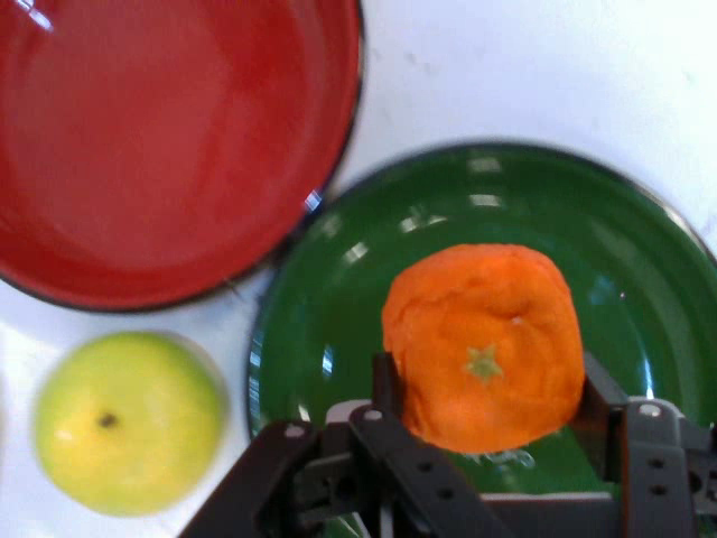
Depth to the spot at pixel <343, 327>, please.
33.5 centimetres.

How far away does the spot at pixel <285, 356> sit from the point where this was shot?
33.2 centimetres.

how far away is the spot at pixel <597, 348> from the spot at pixel <690, 150>
10.3 centimetres.

Estimate the real-world distance between the spot at pixel <279, 430> and the spot at pixel <450, 43>.
26.5 centimetres.

Find the depth of the spot at pixel <597, 348>.
31.6 centimetres.

